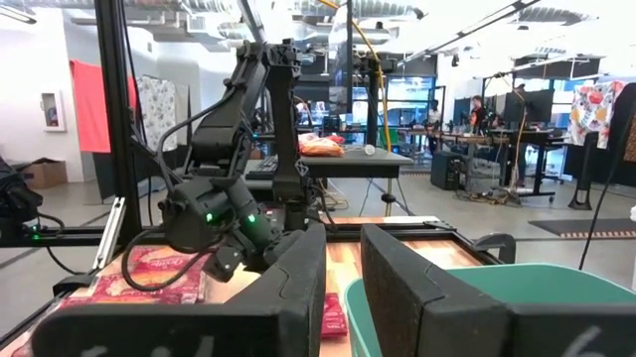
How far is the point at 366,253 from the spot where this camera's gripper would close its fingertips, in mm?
17

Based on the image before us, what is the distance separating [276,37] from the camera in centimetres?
482.0

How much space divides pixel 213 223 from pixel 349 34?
2.557 feet

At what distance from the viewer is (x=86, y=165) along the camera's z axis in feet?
14.773

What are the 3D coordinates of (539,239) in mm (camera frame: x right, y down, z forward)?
(2045, 548, 2907)

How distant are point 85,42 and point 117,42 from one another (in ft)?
16.747

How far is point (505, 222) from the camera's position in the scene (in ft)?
10.975

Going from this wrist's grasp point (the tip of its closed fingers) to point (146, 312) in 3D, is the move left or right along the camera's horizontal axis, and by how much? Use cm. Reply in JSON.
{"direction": "left", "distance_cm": 2.8}

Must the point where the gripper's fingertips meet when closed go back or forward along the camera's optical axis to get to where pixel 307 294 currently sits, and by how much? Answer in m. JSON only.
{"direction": "back", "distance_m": 0.049}

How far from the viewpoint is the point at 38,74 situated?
4.220m

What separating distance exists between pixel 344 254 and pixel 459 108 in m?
5.078

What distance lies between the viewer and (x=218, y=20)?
189.69 inches

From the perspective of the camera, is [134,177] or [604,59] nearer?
[134,177]

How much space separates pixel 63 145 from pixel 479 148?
588.4cm

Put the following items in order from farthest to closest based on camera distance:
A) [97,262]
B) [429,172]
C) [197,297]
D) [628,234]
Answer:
[429,172] → [628,234] → [97,262] → [197,297]

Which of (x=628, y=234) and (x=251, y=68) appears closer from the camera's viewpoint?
(x=251, y=68)

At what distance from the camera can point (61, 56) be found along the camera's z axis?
4.229m

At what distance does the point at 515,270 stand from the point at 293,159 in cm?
43.7

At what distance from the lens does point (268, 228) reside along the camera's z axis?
45.9 centimetres

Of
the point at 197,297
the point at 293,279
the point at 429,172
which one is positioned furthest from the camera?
the point at 429,172

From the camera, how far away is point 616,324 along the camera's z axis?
1.34 inches

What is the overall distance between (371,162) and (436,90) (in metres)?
4.792

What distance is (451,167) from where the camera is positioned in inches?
181.77

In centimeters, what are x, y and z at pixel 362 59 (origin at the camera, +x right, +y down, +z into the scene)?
(17.8, -46.2, 122.4)

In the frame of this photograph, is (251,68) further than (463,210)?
No

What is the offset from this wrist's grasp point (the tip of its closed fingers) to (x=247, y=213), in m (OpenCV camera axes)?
(-0.103, 0.028, 0.332)

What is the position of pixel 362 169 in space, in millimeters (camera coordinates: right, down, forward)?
(153, -35, 1053)
